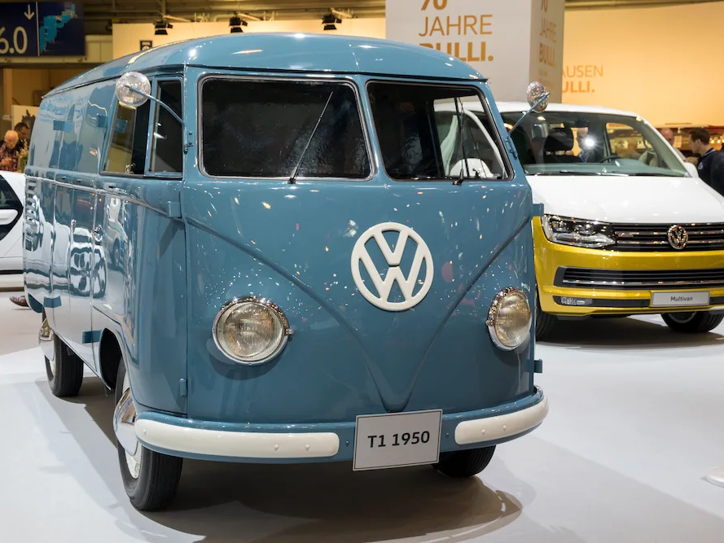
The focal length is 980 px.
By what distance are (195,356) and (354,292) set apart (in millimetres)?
629

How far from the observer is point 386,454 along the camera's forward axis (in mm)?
3640

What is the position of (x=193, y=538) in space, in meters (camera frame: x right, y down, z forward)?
(-0.66, 1.04, 3.84)

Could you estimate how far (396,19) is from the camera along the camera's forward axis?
11096 millimetres

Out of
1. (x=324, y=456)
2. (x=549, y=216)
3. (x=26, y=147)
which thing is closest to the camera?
(x=324, y=456)

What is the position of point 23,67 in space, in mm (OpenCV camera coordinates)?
(-8158, -4924, 23790)

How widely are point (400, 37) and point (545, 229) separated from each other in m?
4.26

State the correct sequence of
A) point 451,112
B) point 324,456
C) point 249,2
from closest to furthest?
point 324,456
point 451,112
point 249,2

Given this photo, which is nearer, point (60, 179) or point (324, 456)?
point (324, 456)

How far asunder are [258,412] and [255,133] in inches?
44.8

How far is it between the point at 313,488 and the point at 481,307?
1235 mm

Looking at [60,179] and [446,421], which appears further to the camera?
[60,179]

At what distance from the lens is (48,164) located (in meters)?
5.91

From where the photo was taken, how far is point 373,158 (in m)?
3.97

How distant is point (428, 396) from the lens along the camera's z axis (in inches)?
148

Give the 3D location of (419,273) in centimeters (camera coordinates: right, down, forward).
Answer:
(22, 1, 374)

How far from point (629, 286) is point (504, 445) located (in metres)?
2.76

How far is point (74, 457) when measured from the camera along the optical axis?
4.96m

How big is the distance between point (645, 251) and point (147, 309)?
4935 mm

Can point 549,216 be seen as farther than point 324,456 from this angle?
Yes

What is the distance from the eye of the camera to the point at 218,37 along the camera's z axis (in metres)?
4.08

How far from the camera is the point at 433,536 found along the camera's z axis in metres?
3.92

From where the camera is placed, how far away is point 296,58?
4041 mm
